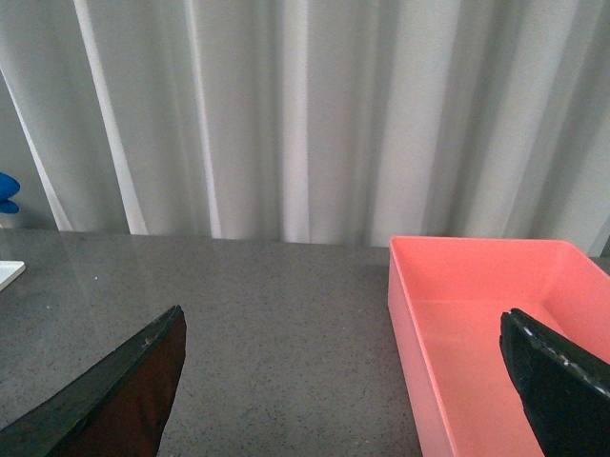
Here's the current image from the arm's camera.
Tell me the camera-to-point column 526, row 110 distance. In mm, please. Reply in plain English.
Point column 526, row 110 sits 544 millimetres from the camera.

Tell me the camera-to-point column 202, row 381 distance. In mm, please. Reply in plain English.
Point column 202, row 381 sits 431 millimetres from the camera.

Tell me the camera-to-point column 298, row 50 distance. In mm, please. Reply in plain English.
Point column 298, row 50 sits 544 millimetres from the camera.

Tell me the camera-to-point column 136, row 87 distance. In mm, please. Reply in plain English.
Point column 136, row 87 sits 595 millimetres from the camera.

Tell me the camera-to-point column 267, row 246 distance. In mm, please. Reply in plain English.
Point column 267, row 246 sits 694 millimetres from the camera.

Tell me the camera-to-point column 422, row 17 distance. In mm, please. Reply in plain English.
Point column 422, row 17 sits 507 millimetres from the camera.

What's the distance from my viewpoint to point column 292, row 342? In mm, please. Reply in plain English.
The z-distance from the camera to point column 292, row 342 is 484 millimetres.

